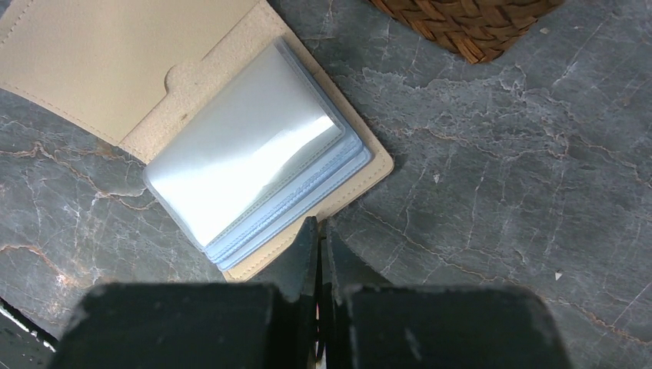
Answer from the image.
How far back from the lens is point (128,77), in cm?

~15.4 centimetres

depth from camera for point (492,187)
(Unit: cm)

~15.2 centimetres

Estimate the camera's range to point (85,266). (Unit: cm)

~20.3 centimetres

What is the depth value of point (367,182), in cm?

~15.6 centimetres

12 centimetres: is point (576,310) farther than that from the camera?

Yep

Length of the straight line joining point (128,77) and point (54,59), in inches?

~1.1 inches

